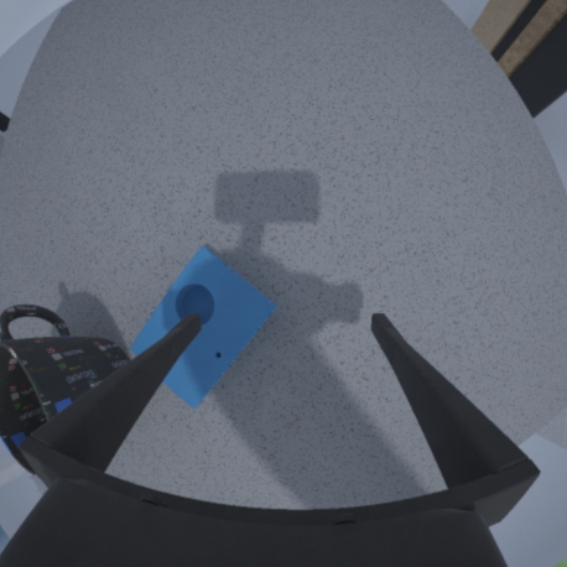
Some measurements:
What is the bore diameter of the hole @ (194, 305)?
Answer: 3.0 cm.
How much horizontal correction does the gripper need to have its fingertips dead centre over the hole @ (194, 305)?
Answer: 6.5 cm.
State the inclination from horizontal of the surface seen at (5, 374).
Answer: 89°.
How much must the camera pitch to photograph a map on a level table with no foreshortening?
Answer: 4°.
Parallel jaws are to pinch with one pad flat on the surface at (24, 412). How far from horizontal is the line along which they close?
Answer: 2°.
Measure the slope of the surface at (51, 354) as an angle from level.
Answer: 89°.
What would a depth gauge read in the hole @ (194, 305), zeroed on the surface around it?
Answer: 1.5 cm.
